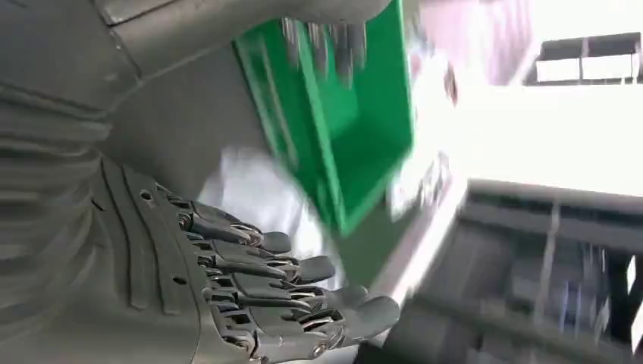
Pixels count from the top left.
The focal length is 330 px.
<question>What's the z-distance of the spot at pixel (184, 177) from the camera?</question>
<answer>about 361 mm</answer>
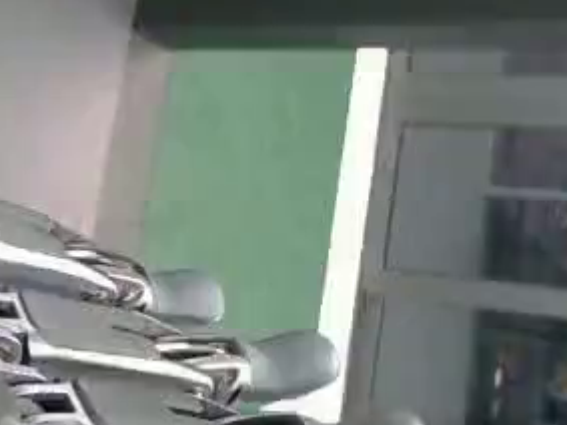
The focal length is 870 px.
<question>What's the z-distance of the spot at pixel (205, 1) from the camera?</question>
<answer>about 466 mm</answer>
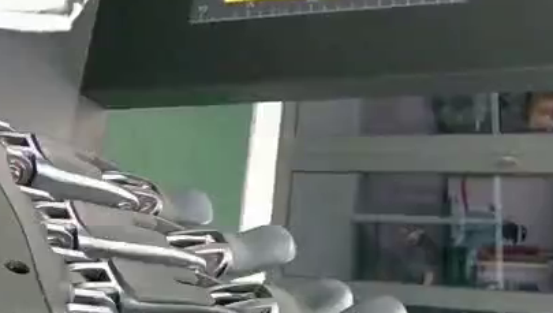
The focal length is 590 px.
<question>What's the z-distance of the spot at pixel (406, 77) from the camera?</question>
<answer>about 383 mm</answer>
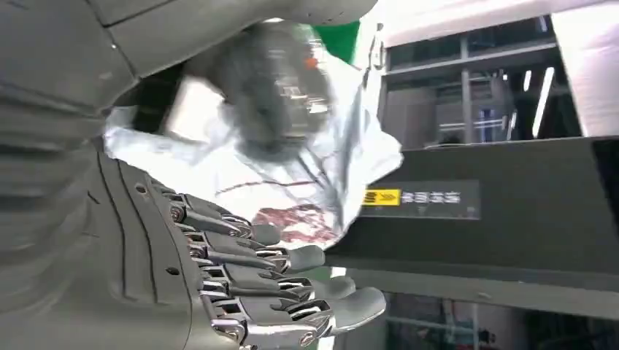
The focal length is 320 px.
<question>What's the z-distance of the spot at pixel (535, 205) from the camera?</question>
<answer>about 314 mm</answer>
